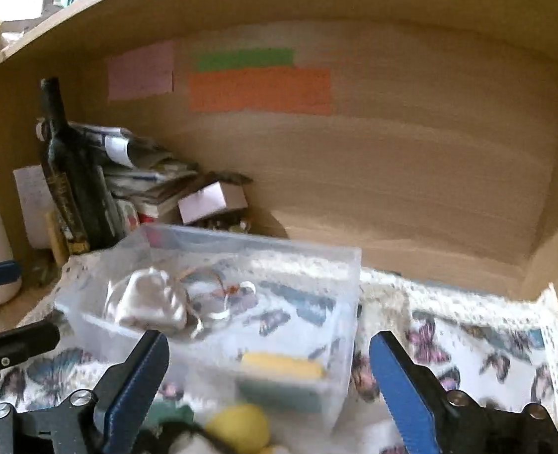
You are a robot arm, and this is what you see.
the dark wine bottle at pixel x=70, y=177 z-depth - 13 inches
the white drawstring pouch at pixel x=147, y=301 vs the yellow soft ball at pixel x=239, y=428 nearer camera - the yellow soft ball
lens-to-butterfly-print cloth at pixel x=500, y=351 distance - 9 inches
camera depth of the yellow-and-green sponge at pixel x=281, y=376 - 7 inches
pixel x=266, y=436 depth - 7 inches
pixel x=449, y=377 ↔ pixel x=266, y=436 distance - 7 inches
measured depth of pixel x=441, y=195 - 14 inches
